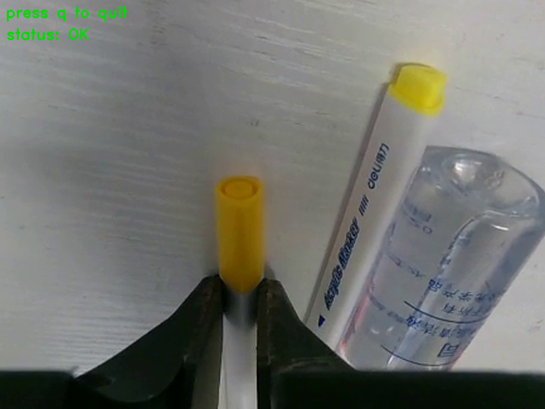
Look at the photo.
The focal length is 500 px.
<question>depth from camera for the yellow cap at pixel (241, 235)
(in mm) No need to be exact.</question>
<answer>128</answer>
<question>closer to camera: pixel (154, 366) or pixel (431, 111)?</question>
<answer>pixel (154, 366)</answer>
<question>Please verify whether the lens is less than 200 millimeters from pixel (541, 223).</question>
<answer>Yep</answer>
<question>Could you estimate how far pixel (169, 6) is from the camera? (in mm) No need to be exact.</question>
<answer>100</answer>
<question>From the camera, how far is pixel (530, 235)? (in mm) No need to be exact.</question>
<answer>112</answer>
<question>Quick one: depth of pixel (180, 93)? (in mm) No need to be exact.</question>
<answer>111</answer>
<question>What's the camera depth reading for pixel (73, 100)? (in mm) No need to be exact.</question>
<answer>110</answer>
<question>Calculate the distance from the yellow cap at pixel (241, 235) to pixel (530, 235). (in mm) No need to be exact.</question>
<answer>68</answer>
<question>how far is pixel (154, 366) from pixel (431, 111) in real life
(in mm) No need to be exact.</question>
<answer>77</answer>
